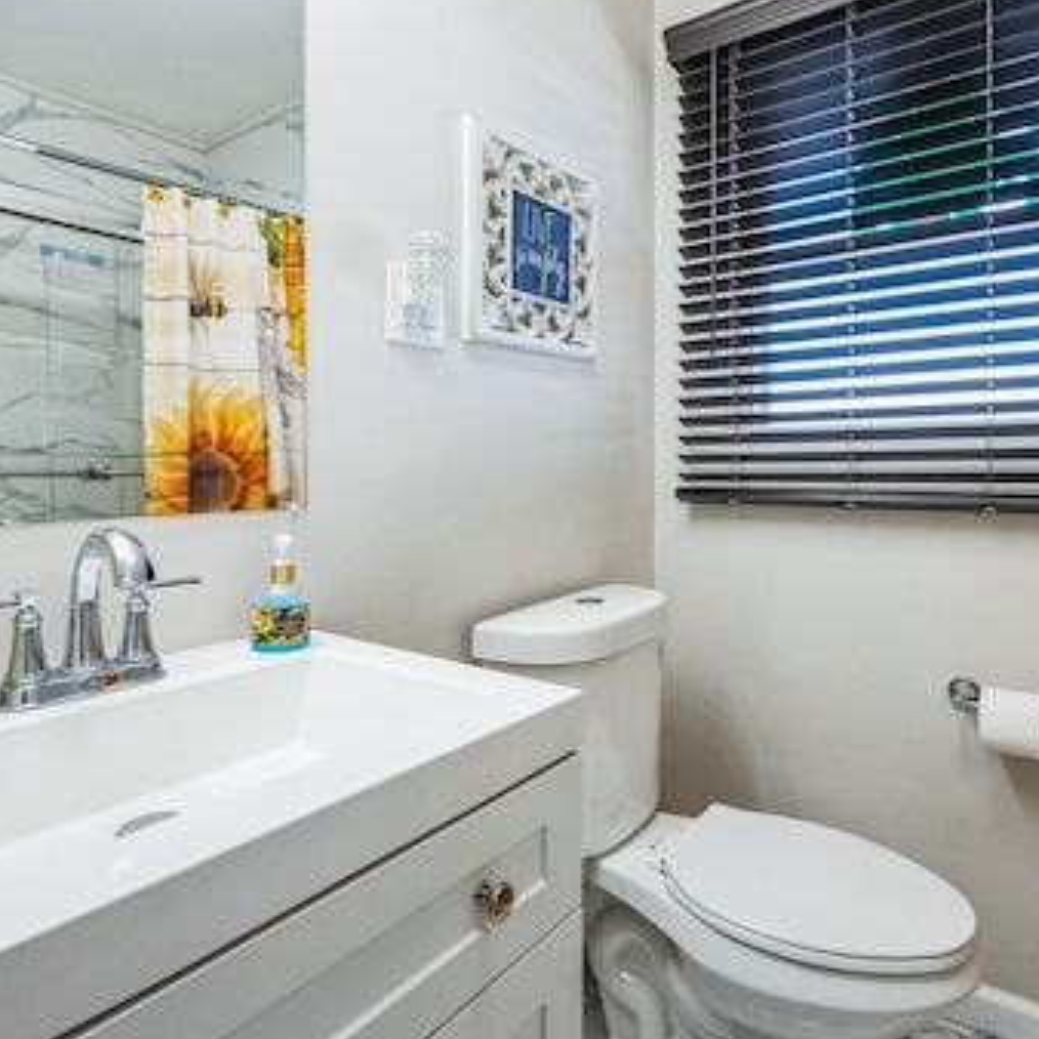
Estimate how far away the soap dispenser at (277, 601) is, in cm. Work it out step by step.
Edge pixels: (281, 533), (281, 652)
Actual span ~ 15.4 cm
Span in the image = 652 - 533 = 119 px
Focal length ~ 760 px
Depth = focal length * actual span / span in the image = 760 * 15.4 / 119 = 98.4 cm
